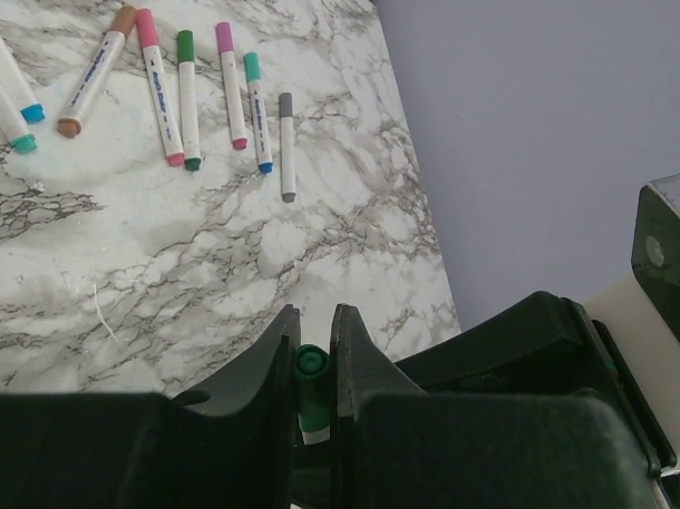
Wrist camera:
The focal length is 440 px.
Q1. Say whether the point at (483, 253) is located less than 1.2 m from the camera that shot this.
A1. Yes.

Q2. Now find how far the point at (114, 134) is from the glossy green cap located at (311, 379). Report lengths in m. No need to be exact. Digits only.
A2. 0.26

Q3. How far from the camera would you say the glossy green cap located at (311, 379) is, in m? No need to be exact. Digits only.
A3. 0.12

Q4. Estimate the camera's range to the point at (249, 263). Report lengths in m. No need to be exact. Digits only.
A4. 0.38

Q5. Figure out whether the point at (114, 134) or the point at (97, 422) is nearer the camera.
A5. point at (97, 422)

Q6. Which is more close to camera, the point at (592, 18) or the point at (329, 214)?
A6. point at (329, 214)

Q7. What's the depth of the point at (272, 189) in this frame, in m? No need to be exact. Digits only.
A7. 0.42

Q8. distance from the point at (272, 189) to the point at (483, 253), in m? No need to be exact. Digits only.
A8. 0.44

